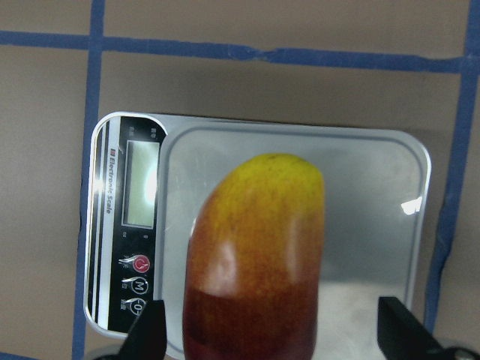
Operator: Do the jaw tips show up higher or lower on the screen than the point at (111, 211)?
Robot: Lower
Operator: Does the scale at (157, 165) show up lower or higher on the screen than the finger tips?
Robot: Higher
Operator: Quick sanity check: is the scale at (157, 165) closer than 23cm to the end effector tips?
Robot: Yes
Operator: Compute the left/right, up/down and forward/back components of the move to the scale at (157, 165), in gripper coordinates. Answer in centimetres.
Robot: Left 6.5cm, then up 6.1cm, then forward 6.5cm
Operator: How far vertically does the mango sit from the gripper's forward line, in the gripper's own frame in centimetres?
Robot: Up 3.0cm
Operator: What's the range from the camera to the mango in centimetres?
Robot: Approx. 15.2cm
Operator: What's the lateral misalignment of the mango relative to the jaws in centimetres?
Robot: Left 0.6cm
